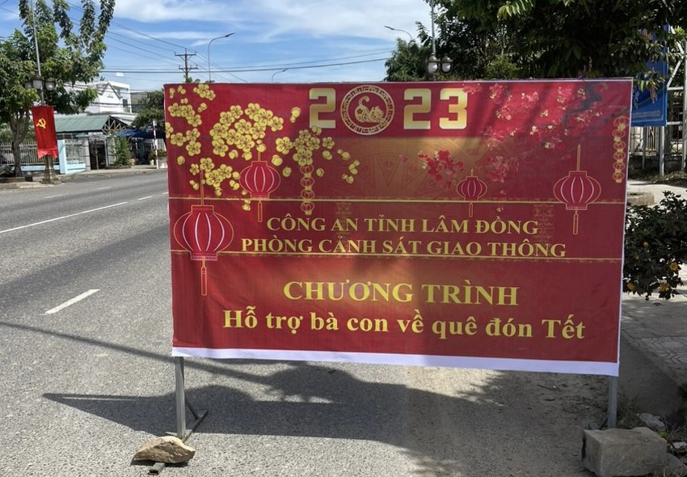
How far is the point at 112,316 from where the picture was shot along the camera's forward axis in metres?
6.27

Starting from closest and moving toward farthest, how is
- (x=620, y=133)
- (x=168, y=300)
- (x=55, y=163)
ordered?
1. (x=620, y=133)
2. (x=168, y=300)
3. (x=55, y=163)

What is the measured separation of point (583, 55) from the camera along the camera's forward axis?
498cm

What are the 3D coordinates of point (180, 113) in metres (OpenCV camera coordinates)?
(-0.88, -0.67, 3.37)

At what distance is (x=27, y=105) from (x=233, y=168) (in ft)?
92.5

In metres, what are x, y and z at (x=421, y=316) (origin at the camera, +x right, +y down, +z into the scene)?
(0.43, 0.43, 3.47)

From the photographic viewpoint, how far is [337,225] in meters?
3.43

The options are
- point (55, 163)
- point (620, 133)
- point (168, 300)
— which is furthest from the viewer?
point (55, 163)

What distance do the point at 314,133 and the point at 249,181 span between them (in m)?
0.45

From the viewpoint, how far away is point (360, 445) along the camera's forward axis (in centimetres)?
359

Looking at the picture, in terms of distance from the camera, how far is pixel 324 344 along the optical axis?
3547mm

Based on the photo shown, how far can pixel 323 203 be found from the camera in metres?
3.43

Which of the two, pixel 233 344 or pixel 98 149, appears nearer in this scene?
pixel 233 344

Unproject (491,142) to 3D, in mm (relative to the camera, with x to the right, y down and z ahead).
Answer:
(768, -498, 3260)

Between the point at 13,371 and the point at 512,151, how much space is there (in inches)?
158

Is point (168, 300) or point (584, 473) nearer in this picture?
point (584, 473)

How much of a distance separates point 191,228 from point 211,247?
154mm

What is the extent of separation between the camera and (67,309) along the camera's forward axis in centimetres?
655

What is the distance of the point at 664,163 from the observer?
71.9 ft

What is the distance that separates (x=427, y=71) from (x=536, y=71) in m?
21.0

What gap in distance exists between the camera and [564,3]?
4270 mm

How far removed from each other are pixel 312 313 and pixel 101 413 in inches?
64.3

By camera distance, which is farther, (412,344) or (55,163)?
(55,163)
